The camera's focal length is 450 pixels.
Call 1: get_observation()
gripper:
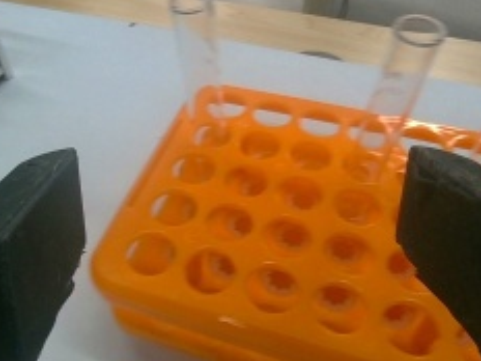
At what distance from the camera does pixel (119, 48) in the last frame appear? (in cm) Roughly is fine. 34cm
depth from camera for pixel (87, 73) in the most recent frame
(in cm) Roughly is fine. 32cm
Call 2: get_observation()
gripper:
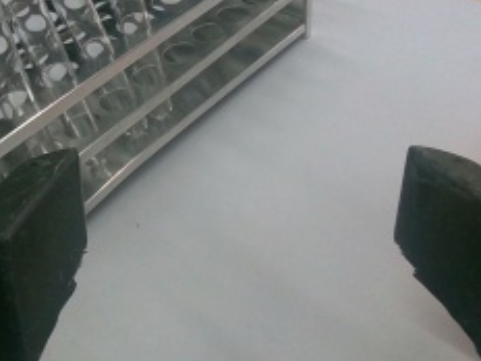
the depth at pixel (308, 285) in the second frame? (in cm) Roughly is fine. 20cm
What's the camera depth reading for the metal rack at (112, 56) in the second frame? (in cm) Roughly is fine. 19cm
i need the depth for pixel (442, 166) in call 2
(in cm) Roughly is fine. 9cm
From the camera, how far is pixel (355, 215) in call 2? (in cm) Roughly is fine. 22cm
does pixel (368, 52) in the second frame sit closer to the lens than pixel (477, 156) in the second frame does No
